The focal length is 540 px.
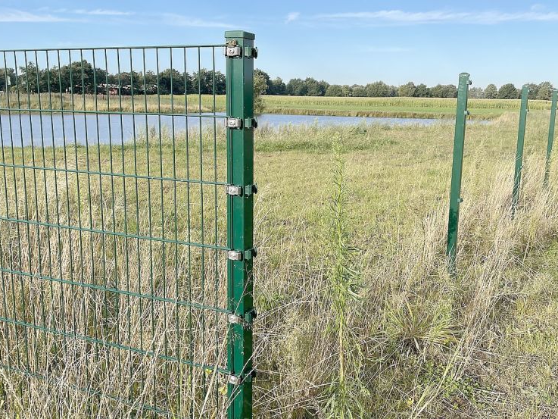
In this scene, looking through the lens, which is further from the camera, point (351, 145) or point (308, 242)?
point (351, 145)

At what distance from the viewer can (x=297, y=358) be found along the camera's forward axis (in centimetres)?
257

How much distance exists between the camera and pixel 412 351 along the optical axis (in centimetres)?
332

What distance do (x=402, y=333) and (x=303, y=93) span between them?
46.3 meters

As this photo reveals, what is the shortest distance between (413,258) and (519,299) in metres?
1.00

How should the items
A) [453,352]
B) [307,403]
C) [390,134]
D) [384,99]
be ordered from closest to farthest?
[307,403] < [453,352] < [390,134] < [384,99]

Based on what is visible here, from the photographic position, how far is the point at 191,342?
2660 mm

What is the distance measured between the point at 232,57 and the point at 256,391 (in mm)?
1608

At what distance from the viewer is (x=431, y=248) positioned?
408cm

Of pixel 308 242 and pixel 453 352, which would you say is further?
pixel 308 242

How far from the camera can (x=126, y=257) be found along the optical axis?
8.42 feet

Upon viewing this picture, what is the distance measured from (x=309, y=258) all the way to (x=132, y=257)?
1375mm

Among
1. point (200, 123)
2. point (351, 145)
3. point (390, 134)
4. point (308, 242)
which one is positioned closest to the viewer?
point (200, 123)

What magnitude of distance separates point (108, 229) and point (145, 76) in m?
1.85

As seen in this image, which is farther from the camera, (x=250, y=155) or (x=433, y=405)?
(x=433, y=405)

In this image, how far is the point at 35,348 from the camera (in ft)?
9.40

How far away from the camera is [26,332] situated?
9.86 ft

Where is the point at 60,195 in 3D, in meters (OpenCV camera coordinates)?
(-1.88, -0.12, 4.73)

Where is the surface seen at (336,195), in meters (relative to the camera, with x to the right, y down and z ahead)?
(0.25, -0.06, 2.34)

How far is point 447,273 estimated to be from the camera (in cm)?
382

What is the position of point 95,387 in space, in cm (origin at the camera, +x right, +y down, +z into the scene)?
(-92, 89, 274)

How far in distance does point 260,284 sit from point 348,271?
0.95 meters

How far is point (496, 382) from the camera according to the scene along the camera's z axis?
10.1 feet
